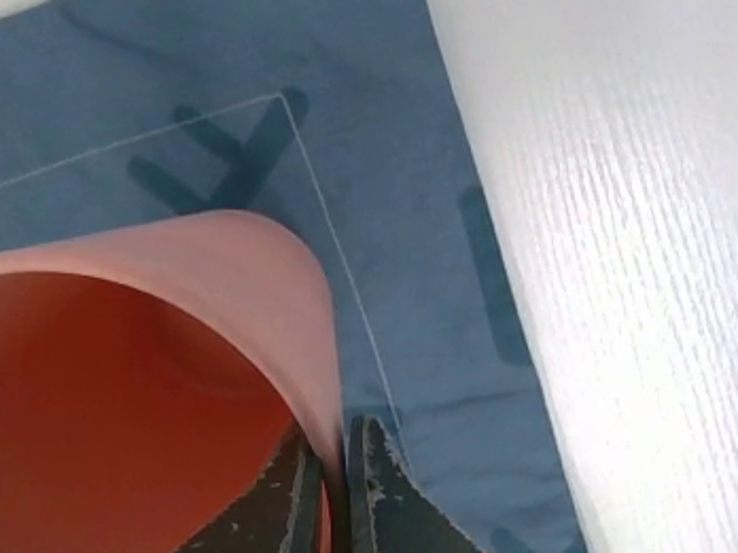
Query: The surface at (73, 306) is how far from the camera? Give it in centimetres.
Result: Roughly 20.2 cm
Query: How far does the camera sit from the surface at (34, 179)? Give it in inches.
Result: Roughly 10.6 in
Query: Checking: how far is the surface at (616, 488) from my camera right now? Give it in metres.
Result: Roughly 0.287 m
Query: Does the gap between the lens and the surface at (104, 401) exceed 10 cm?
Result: Yep
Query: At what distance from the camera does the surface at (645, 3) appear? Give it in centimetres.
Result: Roughly 25.5 cm
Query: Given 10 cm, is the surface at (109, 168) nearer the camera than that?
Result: Nope
